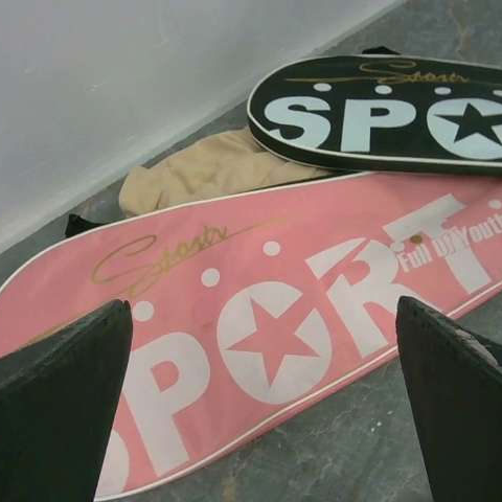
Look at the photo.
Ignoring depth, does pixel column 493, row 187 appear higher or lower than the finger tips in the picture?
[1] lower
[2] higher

2

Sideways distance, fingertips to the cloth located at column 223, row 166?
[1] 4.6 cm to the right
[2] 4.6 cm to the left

2

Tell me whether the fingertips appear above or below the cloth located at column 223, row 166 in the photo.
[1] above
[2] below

2

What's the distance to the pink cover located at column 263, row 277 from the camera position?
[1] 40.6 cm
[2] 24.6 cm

1

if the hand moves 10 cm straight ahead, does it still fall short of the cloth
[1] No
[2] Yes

2

